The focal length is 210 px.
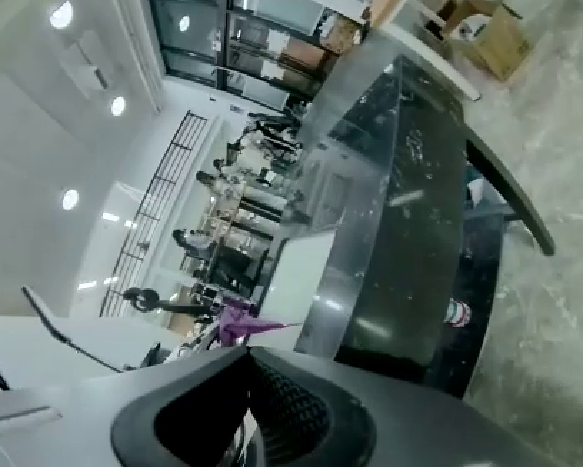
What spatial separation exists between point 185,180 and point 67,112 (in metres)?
3.38

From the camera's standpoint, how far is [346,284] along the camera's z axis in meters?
0.24

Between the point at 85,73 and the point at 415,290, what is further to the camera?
the point at 85,73

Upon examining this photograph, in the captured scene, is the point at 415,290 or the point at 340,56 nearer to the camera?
the point at 415,290

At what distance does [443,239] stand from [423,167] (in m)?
0.09

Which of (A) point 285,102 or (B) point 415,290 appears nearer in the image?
(B) point 415,290

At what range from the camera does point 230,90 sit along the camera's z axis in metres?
5.19

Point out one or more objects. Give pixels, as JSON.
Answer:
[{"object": "cloth", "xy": [243, 327]}]

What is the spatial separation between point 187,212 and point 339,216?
599.7 cm

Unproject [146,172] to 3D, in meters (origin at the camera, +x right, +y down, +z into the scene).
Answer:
(-4.018, -1.808, 5.134)

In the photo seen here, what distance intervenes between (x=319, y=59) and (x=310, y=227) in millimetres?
4898

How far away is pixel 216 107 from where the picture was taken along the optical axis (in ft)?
18.01

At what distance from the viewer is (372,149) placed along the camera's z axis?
0.30 m

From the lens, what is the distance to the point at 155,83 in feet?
15.19

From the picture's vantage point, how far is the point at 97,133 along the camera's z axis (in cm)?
366.1

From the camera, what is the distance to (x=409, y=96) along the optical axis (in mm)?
273

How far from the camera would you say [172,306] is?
1.00 m

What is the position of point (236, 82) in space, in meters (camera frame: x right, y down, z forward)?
(-1.280, -3.967, 4.877)
